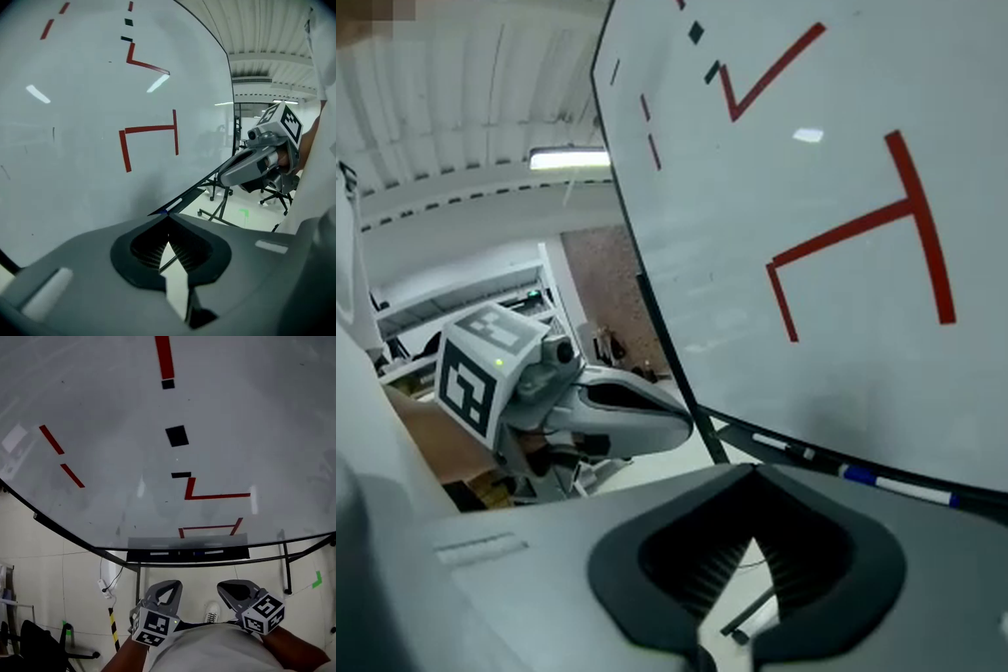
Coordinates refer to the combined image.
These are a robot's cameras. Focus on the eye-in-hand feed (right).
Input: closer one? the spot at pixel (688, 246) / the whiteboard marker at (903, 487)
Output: whiteboard marker at (903, 487)
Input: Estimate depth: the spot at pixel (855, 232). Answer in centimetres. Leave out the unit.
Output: 13.9
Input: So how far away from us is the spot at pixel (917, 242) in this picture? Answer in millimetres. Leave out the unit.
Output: 102
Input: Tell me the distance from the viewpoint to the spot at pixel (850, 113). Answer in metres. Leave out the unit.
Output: 0.108
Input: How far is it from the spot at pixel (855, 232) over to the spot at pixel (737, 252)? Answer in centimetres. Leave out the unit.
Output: 13.9
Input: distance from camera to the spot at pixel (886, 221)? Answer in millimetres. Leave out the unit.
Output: 116
